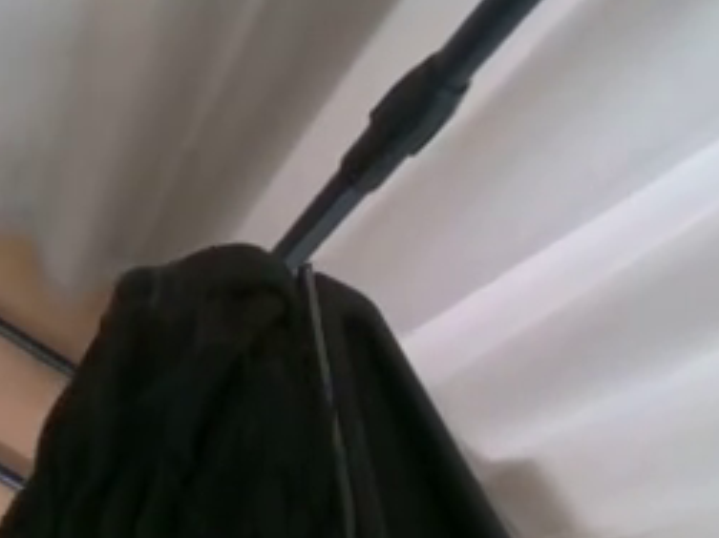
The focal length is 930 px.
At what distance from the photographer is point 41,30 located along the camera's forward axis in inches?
34.71

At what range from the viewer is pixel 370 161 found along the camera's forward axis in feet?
1.687

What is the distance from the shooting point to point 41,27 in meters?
0.877

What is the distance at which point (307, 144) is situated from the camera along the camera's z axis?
0.909m

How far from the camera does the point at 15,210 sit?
117.6 cm

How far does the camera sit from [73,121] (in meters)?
1.002

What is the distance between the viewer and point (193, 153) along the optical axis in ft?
3.228

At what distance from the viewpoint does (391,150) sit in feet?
1.647

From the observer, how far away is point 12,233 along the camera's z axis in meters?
1.165
